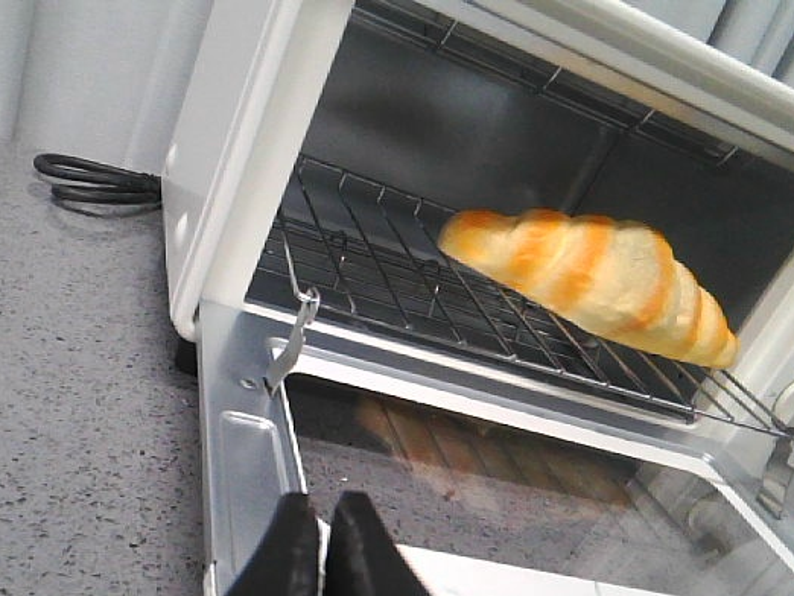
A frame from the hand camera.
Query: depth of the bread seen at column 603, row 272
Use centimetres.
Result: The camera is 33.5 cm from the bread seen at column 603, row 272.
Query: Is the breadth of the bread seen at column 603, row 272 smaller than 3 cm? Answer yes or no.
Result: No.
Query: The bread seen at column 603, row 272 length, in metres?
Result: Somewhere around 0.137 m.
